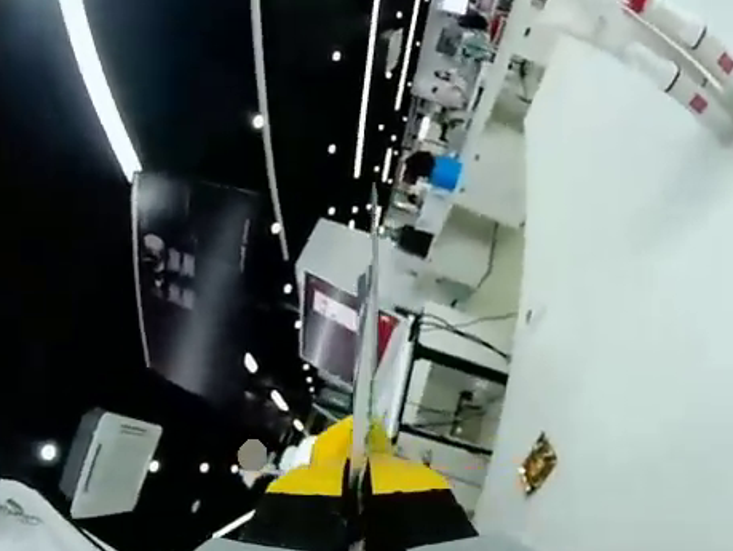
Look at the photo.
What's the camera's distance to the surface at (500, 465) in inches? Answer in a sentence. The camera is separated from the surface at (500, 465) by 16 in.
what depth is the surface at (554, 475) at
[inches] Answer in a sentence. The surface at (554, 475) lies at roughly 11 in from the camera.
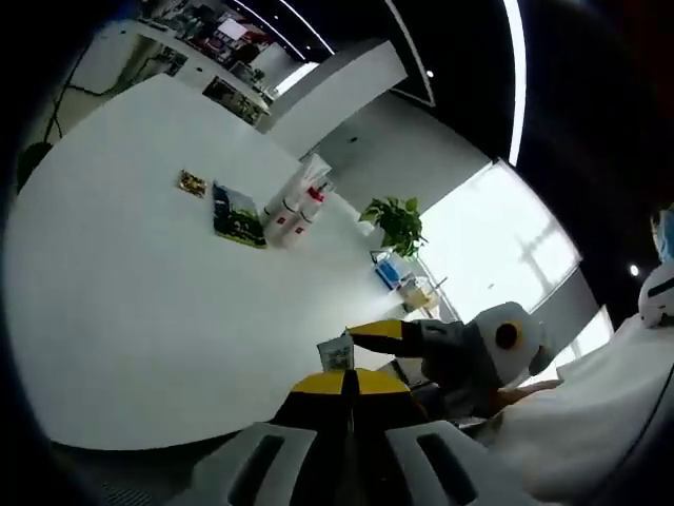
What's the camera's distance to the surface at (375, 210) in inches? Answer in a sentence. The camera is separated from the surface at (375, 210) by 48 in.
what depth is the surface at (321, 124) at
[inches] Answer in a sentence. The surface at (321, 124) lies at roughly 94 in from the camera.
